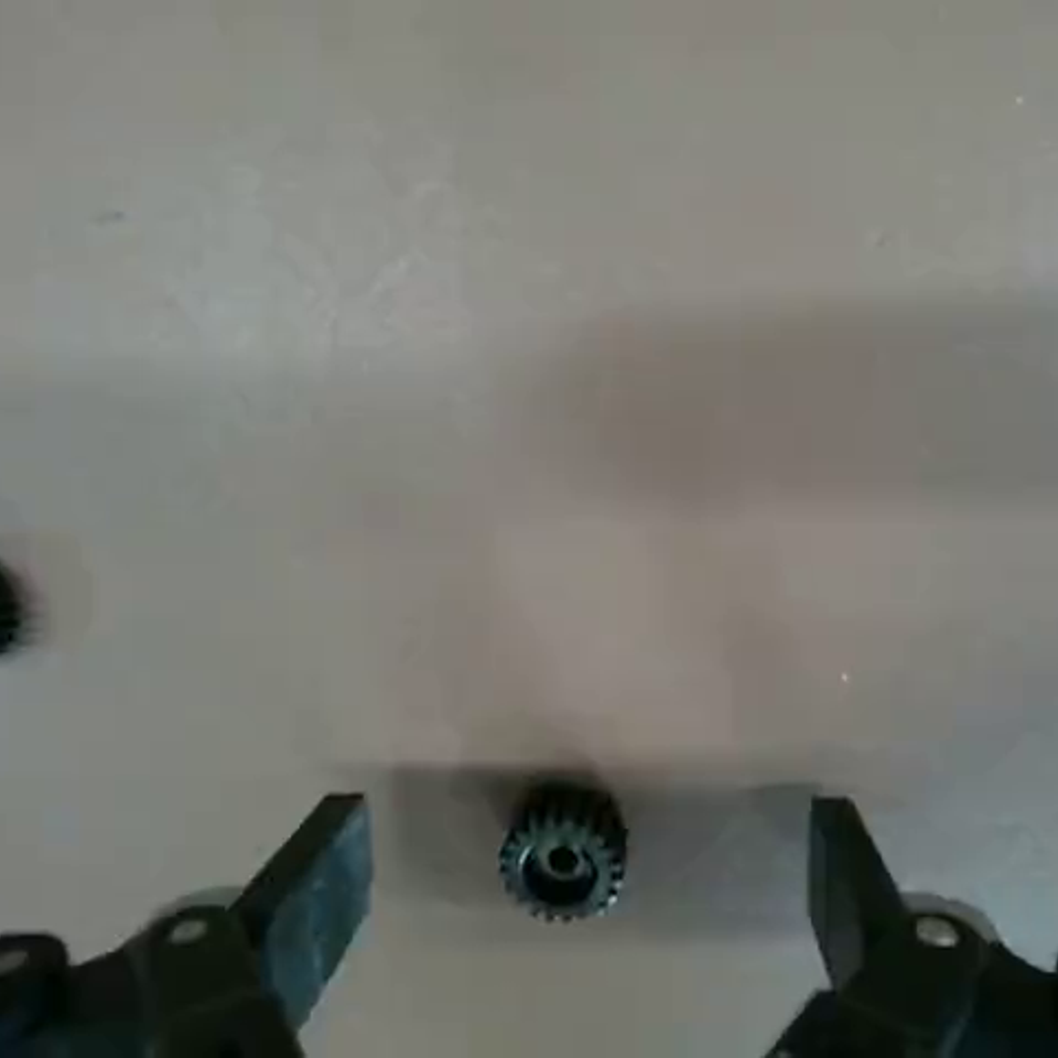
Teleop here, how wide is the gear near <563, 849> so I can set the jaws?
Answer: 22 mm
